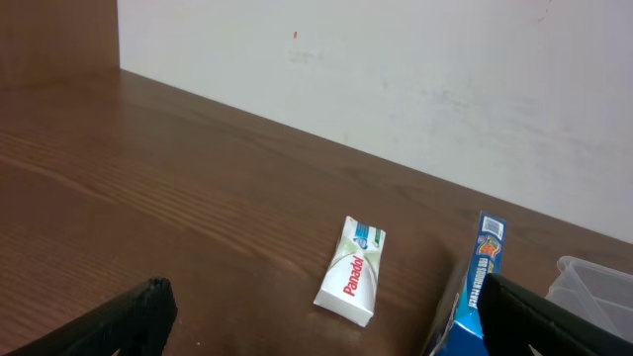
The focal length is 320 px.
Question: side-to-side offset of the blue box seen at column 453, row 340 from fingertips
1: 3.3 inches to the right 2: 3.3 inches to the left
Answer: 1: 3.3 inches to the right

Question: how far up or down should you move the gripper, in its own frame, to line up on the blue box seen at column 453, row 340?
1: 4.0 inches up 2: 4.0 inches down
Answer: 2: 4.0 inches down

Question: Is the gripper going to be short of the blue box seen at column 453, row 340 even after moving 0.97 inches in the direction it points?
1: Yes 2: No
Answer: 1: Yes

